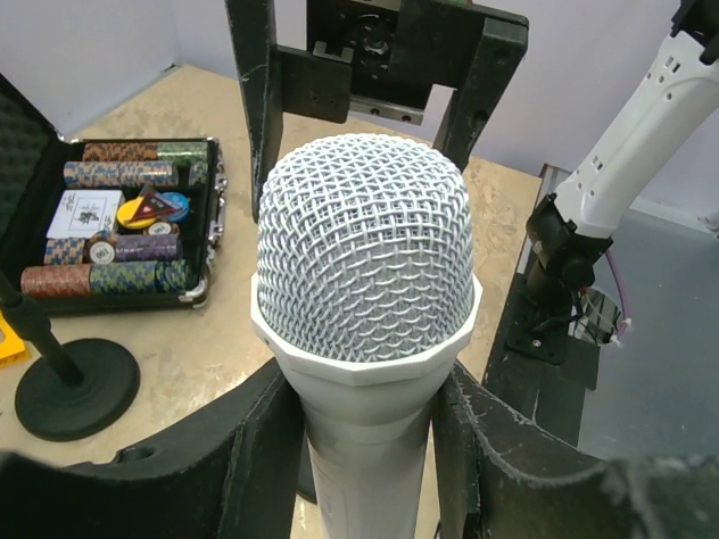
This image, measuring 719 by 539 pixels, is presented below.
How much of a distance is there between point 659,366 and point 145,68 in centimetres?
96.1

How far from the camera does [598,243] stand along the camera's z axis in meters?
0.499

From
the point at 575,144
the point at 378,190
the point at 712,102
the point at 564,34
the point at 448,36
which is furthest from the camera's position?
the point at 575,144

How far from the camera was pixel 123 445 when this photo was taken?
1.576ft

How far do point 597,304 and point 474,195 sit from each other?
0.838 feet

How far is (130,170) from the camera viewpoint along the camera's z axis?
681mm

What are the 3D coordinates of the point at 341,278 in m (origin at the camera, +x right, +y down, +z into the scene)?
(-0.003, 0.001, 0.086)

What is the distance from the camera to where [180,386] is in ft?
1.716

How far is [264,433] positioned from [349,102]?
0.234 metres

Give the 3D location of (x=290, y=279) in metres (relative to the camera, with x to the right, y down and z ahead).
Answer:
(-0.012, 0.002, 0.090)

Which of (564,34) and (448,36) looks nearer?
(448,36)

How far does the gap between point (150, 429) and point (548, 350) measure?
1.440 feet

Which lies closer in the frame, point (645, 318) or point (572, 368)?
point (572, 368)

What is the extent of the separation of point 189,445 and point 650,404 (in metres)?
0.591

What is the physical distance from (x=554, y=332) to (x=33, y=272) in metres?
0.595

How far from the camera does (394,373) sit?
0.091 meters

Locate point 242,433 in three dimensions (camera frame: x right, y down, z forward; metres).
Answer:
(-0.020, 0.028, 0.084)

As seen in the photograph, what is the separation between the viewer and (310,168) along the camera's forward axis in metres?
0.090

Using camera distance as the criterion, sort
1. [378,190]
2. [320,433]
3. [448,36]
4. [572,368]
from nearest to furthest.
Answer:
1. [378,190]
2. [320,433]
3. [448,36]
4. [572,368]

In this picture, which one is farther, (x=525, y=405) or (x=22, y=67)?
(x=22, y=67)

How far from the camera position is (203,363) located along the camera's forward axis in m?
0.542

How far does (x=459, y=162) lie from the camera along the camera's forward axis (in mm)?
263

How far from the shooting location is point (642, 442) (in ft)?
1.637
